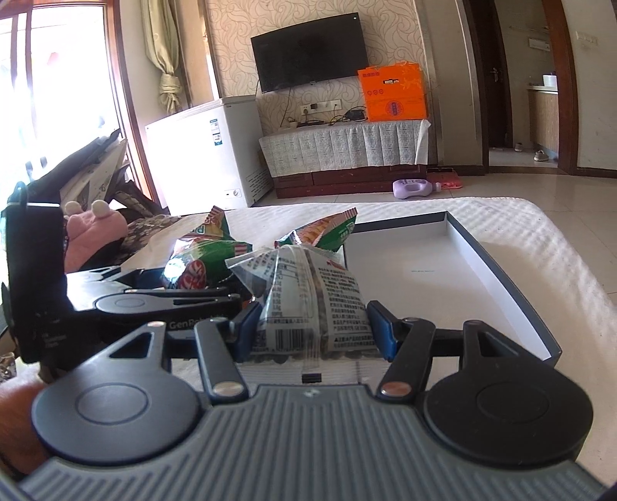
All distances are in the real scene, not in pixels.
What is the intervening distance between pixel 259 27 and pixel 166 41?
0.952 meters

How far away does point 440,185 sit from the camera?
1.801 metres

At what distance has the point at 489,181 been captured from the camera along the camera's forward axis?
1.944m

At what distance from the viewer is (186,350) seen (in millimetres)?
80

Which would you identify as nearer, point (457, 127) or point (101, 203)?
point (101, 203)

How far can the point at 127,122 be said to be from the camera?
78.43 inches

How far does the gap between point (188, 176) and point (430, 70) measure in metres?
2.118

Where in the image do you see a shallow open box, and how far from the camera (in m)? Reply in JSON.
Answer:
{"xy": [498, 270], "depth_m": 0.270}

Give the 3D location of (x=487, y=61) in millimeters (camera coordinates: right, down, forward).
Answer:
(2117, -2161, 2508)

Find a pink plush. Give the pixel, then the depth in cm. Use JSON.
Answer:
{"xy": [96, 231], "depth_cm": 56.4}

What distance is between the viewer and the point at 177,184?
7.278 ft

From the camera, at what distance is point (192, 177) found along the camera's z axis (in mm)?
2140

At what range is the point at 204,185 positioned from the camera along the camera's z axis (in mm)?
2144

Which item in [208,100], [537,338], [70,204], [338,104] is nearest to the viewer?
[537,338]

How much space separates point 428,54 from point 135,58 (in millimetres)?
2573

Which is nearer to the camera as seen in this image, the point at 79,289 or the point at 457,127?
the point at 79,289

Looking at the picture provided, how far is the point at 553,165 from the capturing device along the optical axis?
2031 mm

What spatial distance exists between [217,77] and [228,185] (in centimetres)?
116.8

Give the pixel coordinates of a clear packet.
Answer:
[309, 297]

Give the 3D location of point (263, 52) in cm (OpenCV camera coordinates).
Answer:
(-43.5, -157.5, 203.3)
